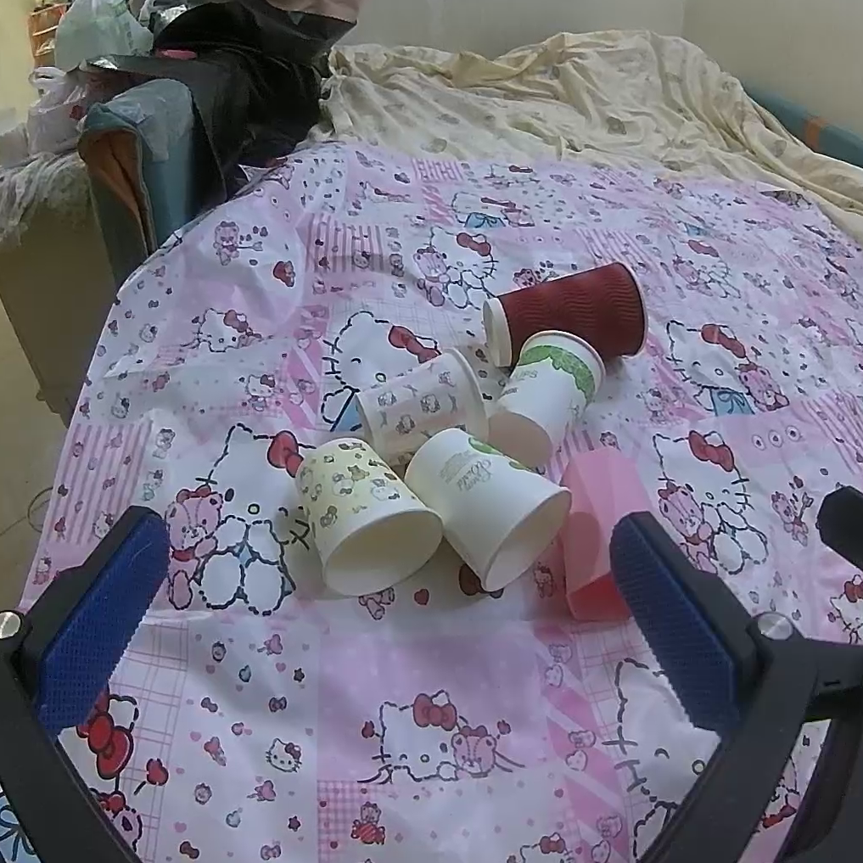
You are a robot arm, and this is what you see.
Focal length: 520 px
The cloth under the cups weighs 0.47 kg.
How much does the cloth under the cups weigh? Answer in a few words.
0.47 kg
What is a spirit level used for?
A spirit level is used to check whether a surface is perfectly horizontal or vertical.
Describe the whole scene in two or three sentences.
Several cups lie on their sides in a group on a pink and white cloth printed with cartoon cats. Two dark gripper fingers with blue pads reach in from the left and right. Behind the cloth are a crumpled cream sheet and some plastic bags.
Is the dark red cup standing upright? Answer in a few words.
No, it's on its side.
Exceeds 3 inches in width: the yellowish patterned cup near (363, 523)?
No.
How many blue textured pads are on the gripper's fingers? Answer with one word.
Two
